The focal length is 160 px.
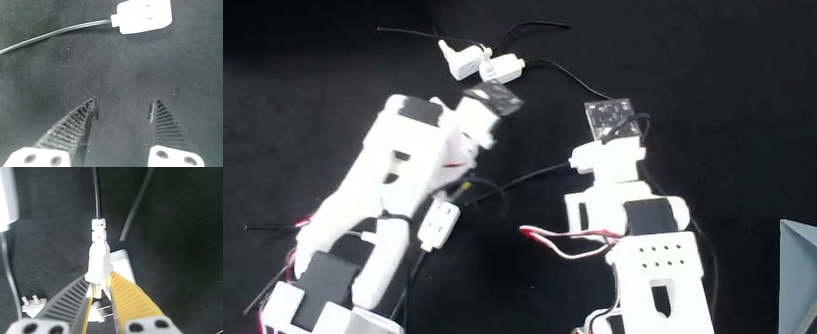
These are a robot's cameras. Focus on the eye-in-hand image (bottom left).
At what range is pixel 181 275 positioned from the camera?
170mm

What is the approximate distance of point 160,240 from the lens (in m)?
0.15

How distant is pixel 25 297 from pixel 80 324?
0.418 feet

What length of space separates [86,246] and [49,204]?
50 millimetres

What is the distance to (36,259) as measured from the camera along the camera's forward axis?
16.3cm

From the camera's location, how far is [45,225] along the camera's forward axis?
0.15 meters

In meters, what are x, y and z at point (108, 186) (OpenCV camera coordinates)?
(0.001, -0.052, 0.133)

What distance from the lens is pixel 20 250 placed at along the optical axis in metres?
0.16

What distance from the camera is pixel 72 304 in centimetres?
9.0

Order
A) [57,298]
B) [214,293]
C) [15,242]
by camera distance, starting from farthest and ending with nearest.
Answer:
[214,293] → [15,242] → [57,298]

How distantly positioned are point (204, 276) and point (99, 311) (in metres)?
0.12

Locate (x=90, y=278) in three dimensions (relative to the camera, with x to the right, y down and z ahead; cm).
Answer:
(-1.2, 2.1, 11.2)

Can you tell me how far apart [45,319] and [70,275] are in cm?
9.3

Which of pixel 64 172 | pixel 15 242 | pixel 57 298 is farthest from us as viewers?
pixel 15 242

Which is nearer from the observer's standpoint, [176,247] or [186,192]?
[186,192]

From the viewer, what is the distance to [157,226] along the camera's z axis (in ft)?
0.48

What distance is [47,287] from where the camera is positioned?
0.583 feet

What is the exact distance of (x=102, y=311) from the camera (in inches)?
7.30

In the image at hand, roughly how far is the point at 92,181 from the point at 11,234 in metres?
0.09

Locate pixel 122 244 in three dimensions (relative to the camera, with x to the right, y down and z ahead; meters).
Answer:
(0.015, -0.003, 0.155)

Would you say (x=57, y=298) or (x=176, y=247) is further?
(x=176, y=247)

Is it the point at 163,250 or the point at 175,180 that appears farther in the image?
the point at 163,250

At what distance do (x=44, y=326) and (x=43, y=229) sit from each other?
0.325ft
